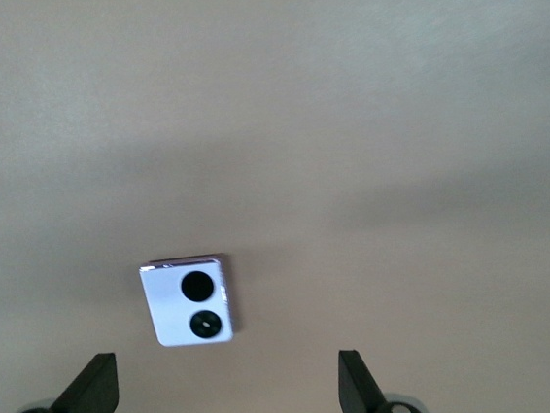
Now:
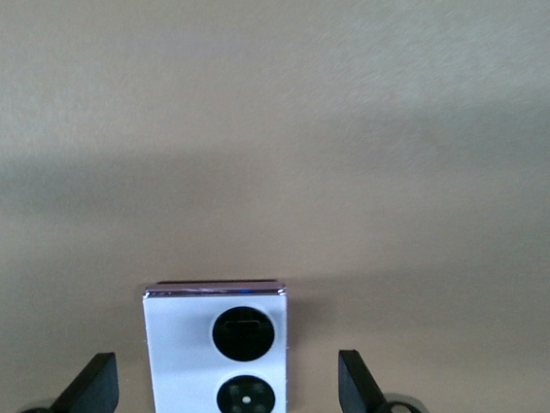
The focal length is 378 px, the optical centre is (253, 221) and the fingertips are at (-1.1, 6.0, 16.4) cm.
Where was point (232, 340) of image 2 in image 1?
[192, 290]
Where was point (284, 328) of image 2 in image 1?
[219, 281]
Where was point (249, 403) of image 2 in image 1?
[208, 326]
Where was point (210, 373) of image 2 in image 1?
[183, 311]
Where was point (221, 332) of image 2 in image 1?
[185, 286]
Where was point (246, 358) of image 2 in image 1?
[201, 299]
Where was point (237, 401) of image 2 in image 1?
[201, 326]
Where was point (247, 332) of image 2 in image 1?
[199, 285]
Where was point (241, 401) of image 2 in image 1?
[203, 325]
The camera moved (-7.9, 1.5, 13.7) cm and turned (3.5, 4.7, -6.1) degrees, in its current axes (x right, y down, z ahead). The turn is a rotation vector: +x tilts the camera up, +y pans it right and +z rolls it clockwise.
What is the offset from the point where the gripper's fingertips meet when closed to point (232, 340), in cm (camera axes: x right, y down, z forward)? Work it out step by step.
Match in image 1: (192, 290)
Lens distortion: small
Without the rotation = (192, 290) rotated by (-3.5, -4.7, 6.1) degrees = (150, 307)
Shift in x = 150 - 232 = -82 px
Pixels from centre = 150 - 253 = -103 px
Depth = (focal length × move right - pixels from centre × move ahead) / shift = (378 × (-7.9) - (-103) × 13.7) / (-82) = (-2986.2 - (-1411.1)) / (-82) = -1575.1 / (-82) = 19.2 cm
Right of the camera = (x - centre x) × depth / focal length = (232 - 253) × 19.2 / 378 = -1.1 cm
Down from the camera = (y - centre y) × depth / focal length = (340 - 221) × 19.2 / 378 = 6.0 cm
Offset = (right, down, depth) - fingertips = (-1.1, 6.0, 19.2) - (-1.1, 6.0, 16.4) = (0.0, 0.0, 2.8) cm
Between the fingers? no
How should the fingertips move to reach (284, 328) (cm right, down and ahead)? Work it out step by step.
Match in image 1: (219, 281)
Lens distortion: small
Without the rotation = (219, 281) rotated by (-3.5, -4.7, 6.1) degrees = (179, 300)
Shift in x = 179 - 284 = -105 px
Pixels from centre = 179 - 253 = -74 px
Depth = (focal length × move right - pixels from centre × move ahead) / shift = (378 × (-7.9) - (-74) × 13.7) / (-105) = (-2986.2 - (-1013.8)) / (-105) = -1972.4 / (-105) = 18.8 cm
Right of the camera = (x - centre x) × depth / focal length = (284 - 253) × 18.8 / 378 = 1.5 cm
Down from the camera = (y - centre y) × depth / focal length = (328 - 221) × 18.8 / 378 = 5.3 cm
Offset = (right, down, depth) - fingertips = (1.5, 5.3, 18.8) - (-1.1, 6.0, 16.4) = (2.6, -0.7, 2.4) cm
Between the fingers? no
